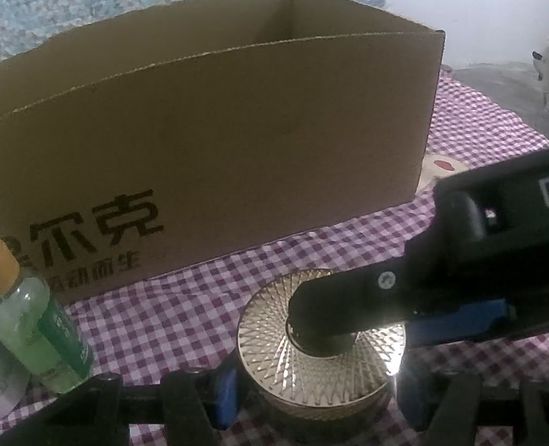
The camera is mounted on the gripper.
Between the surface at [131, 271] and the surface at [399, 301], the object deeper in the scene is the surface at [131, 271].
Given the surface at [302, 369] and the surface at [155, 313], the farther one from the lens is the surface at [155, 313].
The distance from the surface at [199, 264] to the surface at [399, 301] is 15.5 cm.
The Euclidean distance from the surface at [246, 225] to the surface at [131, 271] measures 7.2 cm.
The surface at [246, 225] is at a depth of 22.4 cm.
In camera coordinates, the surface at [199, 264] has a depth of 22.9 cm.
The straight-line distance between the surface at [155, 313] and the surface at [84, 288] is 5.1 cm.
